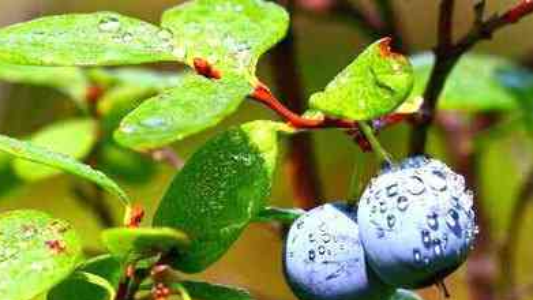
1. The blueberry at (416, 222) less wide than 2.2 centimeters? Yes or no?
yes
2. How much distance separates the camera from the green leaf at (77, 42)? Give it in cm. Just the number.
15.7
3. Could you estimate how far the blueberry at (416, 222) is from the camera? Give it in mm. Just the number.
154
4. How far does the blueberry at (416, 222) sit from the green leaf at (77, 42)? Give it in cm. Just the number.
3.0
